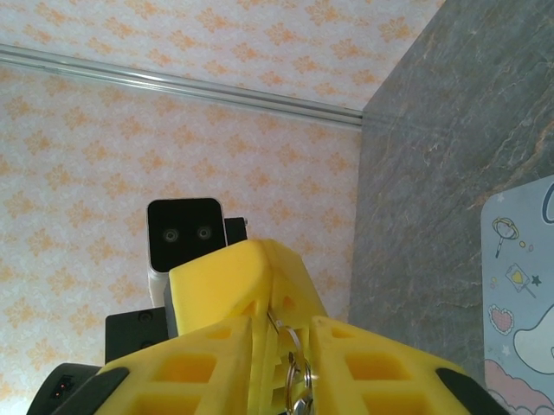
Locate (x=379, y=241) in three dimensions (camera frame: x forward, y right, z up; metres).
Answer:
(0.576, 0.169, -0.063)

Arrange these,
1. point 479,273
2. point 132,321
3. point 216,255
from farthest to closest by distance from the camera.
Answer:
1. point 479,273
2. point 132,321
3. point 216,255

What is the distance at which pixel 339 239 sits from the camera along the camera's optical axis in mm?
787

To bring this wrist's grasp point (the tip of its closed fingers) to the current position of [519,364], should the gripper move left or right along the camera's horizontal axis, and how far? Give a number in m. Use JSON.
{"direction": "right", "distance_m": 0.131}

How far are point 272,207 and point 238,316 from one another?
693 mm

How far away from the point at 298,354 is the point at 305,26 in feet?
1.957

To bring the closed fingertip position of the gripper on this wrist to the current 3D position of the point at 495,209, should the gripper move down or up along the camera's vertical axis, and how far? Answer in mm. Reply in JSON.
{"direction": "up", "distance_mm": 32}

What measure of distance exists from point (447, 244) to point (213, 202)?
0.301m

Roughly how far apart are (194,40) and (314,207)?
43.5 centimetres

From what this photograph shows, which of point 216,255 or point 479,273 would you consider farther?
point 479,273

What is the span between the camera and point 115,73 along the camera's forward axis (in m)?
0.771

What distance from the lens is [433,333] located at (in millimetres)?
387

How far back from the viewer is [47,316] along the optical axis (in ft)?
2.227

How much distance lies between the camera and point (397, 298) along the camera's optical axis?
48.3 centimetres

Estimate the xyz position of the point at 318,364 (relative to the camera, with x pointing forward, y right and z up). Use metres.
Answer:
(0.072, 0.008, -0.034)

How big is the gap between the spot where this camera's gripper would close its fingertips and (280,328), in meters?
0.004

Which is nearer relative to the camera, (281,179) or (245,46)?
(245,46)

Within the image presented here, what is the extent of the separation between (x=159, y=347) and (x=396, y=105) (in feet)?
1.981

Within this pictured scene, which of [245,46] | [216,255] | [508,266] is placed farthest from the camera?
[245,46]

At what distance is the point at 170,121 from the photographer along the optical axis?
31.20 inches

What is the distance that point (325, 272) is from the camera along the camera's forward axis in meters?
0.767

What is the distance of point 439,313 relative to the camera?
1.252ft

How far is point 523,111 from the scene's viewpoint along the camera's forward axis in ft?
0.999

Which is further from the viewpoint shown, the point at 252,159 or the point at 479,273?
the point at 252,159

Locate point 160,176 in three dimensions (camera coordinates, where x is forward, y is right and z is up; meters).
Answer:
(0.764, -0.271, 0.063)

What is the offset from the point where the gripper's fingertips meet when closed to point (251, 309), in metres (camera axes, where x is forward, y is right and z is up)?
(-0.001, -0.008, 0.007)

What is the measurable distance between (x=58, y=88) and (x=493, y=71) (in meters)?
0.856
